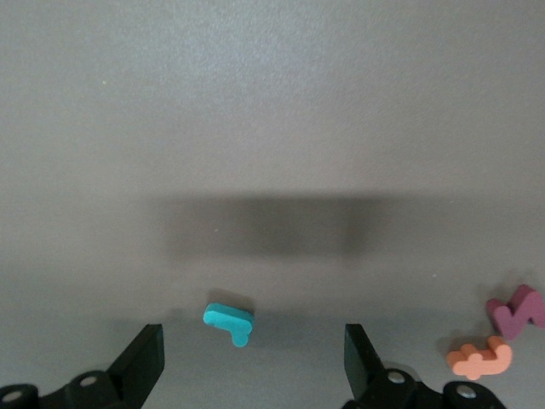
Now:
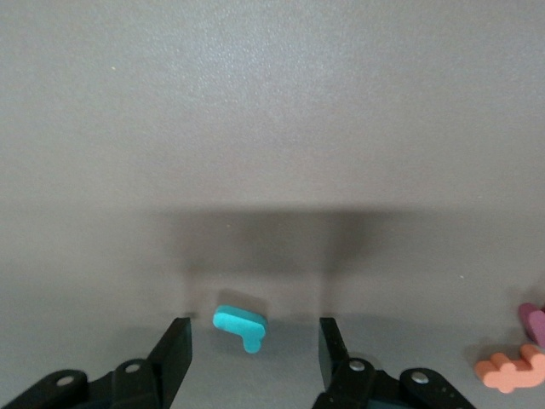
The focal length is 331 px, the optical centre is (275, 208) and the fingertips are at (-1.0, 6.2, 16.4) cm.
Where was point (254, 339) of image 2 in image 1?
[242, 334]
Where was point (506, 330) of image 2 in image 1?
[474, 323]
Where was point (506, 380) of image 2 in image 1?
[473, 368]
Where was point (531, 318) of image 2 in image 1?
[497, 312]
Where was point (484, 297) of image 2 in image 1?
[455, 294]
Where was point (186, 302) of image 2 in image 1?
[177, 295]
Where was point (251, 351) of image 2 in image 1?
[239, 345]
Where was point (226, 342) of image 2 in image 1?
[216, 337]
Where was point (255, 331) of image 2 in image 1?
[243, 327]
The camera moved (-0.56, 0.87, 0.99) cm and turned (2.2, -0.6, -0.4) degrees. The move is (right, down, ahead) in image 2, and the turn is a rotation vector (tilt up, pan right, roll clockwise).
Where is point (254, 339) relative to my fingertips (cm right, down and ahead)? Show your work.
In image 1: (242, 334)
Lens distortion: small
With the camera's turn undone = (242, 334) rotated by (-2.2, 0.6, 0.4) degrees = (244, 348)
Parallax in x = 244 - 254 = -10 px
Pixels from centre = 244 - 275 = -31 px
Depth = (focal length * move right - pixels from centre * move ahead) / parallax = (331 * (-0.56) - (-31) * 0.99) / (-10) = (-185.36 - (-30.69)) / (-10) = -154.67 / (-10) = 15.5 cm
Right of the camera = (x - centre x) * depth / focal length = (254 - 275) * 15.5 / 331 = -1.0 cm
Down from the camera = (y - centre y) * depth / focal length = (339 - 208) * 15.5 / 331 = 6.1 cm
Offset = (right, down, depth) - fingertips = (-1.0, 6.1, 15.5) - (-1.0, 6.2, 16.4) = (0.0, -0.1, -0.9) cm
Would closing now pinch that exact spot? yes
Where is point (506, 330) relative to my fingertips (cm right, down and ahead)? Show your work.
In image 1: (474, 323)
Lens distortion: small
With the camera's turn undone = (474, 323) rotated by (-2.2, 0.6, 0.4) degrees = (481, 340)
Parallax in x = 481 - 506 = -25 px
Pixels from centre = 481 - 275 = 206 px
Depth = (focal length * move right - pixels from centre * move ahead) / parallax = (331 * (-0.56) - 206 * 0.99) / (-25) = (-185.36 - 203.94) / (-25) = -389.3 / (-25) = 15.6 cm
Right of the camera = (x - centre x) * depth / focal length = (506 - 275) * 15.6 / 331 = 10.9 cm
Down from the camera = (y - centre y) * depth / focal length = (330 - 208) * 15.6 / 331 = 5.7 cm
Offset = (right, down, depth) - fingertips = (10.9, 5.7, 15.6) - (-1.0, 6.2, 16.4) = (11.9, -0.5, -0.8) cm
Would closing now pinch that exact spot? no
